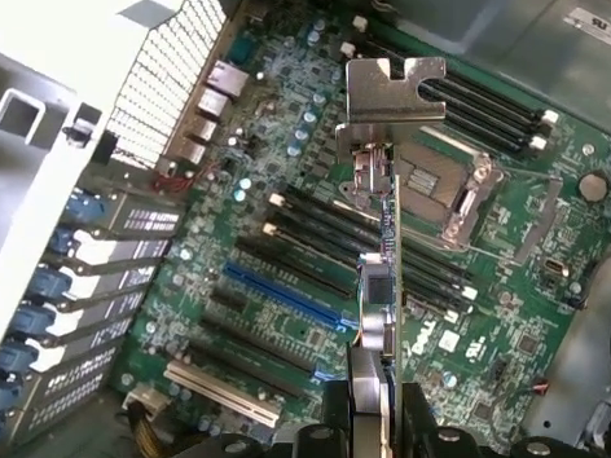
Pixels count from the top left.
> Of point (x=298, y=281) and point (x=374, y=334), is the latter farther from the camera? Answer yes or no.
no
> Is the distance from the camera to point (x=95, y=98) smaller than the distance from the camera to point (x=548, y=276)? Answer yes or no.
yes
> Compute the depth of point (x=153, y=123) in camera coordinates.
300 millimetres
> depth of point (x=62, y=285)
255 millimetres
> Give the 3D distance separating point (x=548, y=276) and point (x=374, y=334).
258 millimetres
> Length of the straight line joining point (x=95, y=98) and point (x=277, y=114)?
164 millimetres
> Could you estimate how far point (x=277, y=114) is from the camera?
368 millimetres
